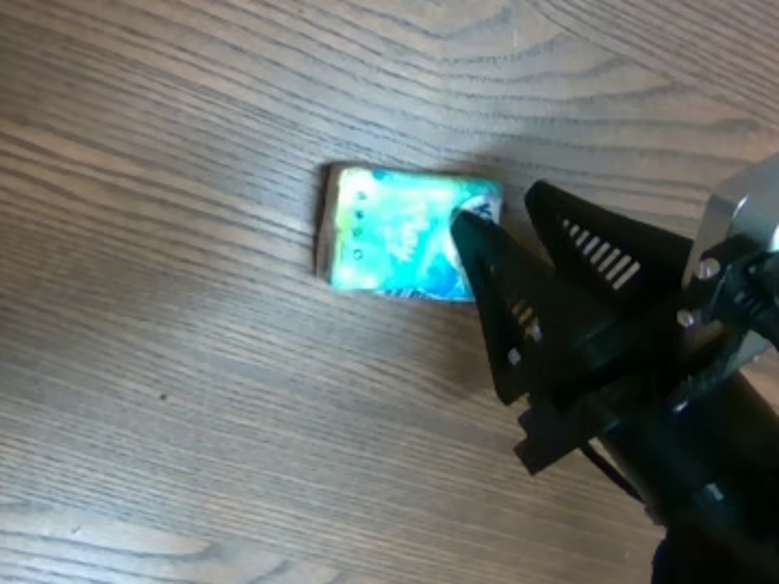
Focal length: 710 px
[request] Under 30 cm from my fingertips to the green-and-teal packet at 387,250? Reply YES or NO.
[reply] YES.
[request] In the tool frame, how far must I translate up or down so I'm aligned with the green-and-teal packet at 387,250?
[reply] Down by 4.4 cm.
